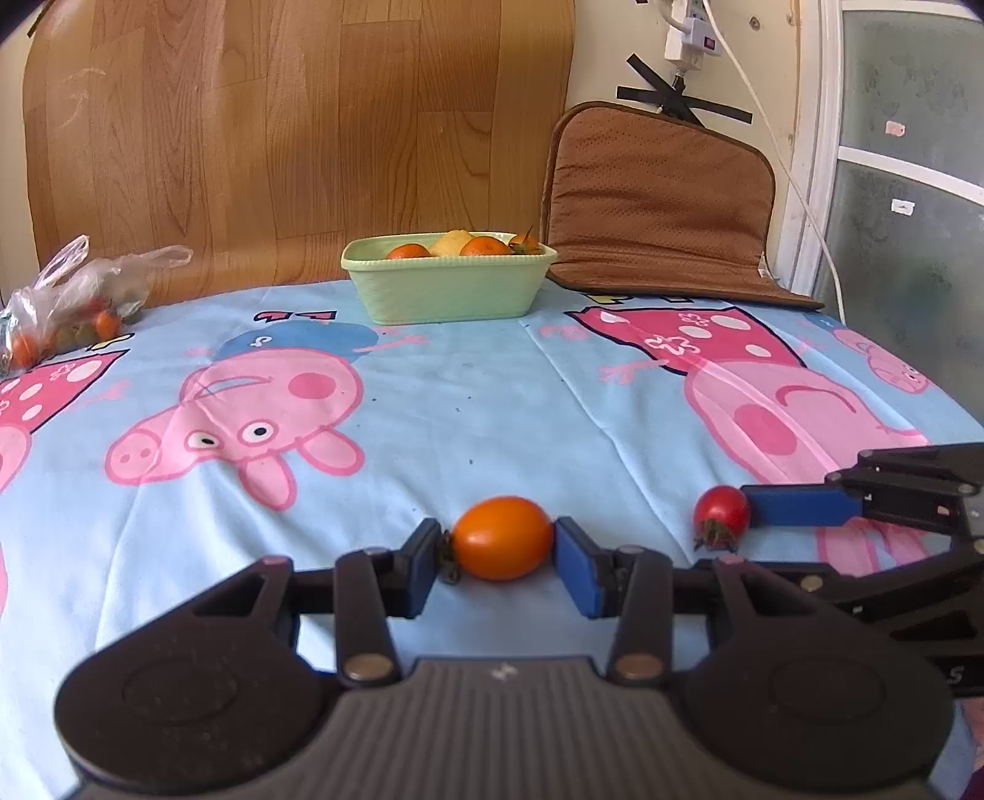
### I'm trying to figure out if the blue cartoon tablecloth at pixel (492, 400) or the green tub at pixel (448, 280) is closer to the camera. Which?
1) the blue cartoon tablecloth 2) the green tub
1)

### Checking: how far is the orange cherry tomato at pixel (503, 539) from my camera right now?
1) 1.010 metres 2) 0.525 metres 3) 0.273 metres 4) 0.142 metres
4)

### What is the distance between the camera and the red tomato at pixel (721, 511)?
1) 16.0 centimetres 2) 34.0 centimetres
1)

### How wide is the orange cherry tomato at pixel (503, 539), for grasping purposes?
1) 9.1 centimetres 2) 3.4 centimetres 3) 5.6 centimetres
2)

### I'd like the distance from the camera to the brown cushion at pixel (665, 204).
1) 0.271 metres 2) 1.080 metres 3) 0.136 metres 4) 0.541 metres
4)

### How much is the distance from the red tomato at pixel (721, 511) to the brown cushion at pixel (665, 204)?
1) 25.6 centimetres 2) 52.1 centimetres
2)

